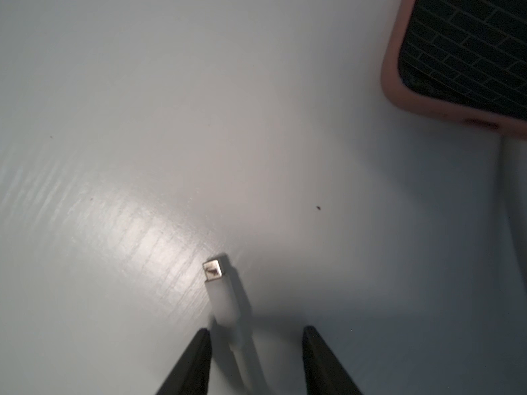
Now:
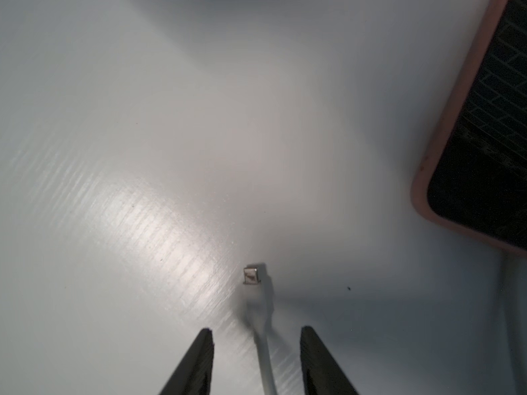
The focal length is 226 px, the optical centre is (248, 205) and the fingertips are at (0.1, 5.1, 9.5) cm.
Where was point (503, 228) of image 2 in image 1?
[499, 97]
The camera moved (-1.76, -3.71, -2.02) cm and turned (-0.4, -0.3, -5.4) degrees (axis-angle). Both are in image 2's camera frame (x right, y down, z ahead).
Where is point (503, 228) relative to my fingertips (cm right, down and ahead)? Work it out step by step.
In image 1: (499, 97)
Lens distortion: small
Corrected for the turn = (499, 97) rotated by (0.4, 0.3, 5.4) degrees = (512, 119)
Shift in y = 119 - 228 = -109 px
Pixels from centre = 119 - 205 = -86 px
Depth = (focal length * move down - pixels from centre * move ahead) / shift = (226 * (-3.71) - (-86) * (-2.02)) / (-109) = (-838.46 - 173.72) / (-109) = -1012.18 / (-109) = 9.3 cm
Right of the camera = (x - centre x) * depth / focal length = (503 - 248) * 9.3 / 226 = 10.5 cm
Down from the camera = (y - centre y) * depth / focal length = (228 - 205) * 9.3 / 226 = 0.9 cm
From the fingertips = (right, down, depth) - fingertips = (10.5, 0.9, 9.3) - (0.1, 5.1, 9.5) = (10.4, -4.2, -0.2) cm
Would closing now pinch that exact spot? no
